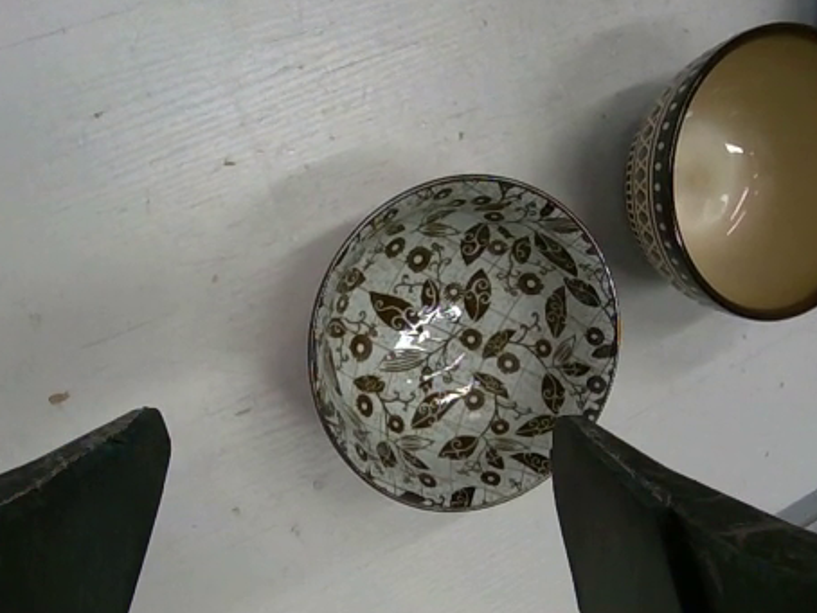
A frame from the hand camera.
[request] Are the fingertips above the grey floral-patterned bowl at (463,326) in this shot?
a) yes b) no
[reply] b
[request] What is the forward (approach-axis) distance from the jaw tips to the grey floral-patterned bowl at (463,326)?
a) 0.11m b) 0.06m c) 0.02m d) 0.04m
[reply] a
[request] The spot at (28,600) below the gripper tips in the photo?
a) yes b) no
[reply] a
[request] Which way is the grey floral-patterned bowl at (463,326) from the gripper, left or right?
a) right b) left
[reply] a
